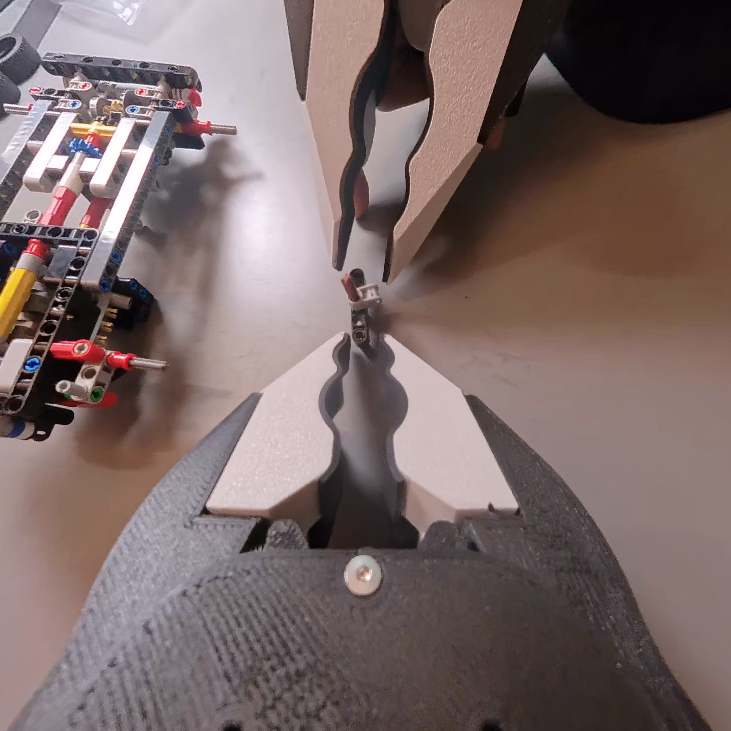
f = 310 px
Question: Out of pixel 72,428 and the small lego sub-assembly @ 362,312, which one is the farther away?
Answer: Pixel 72,428.

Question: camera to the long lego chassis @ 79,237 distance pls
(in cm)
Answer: Roughly 15 centimetres.

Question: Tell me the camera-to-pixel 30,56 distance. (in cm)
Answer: Roughly 27 centimetres.

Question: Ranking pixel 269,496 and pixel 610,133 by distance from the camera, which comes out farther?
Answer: Pixel 610,133.

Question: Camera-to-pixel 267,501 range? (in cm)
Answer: Roughly 6 centimetres.

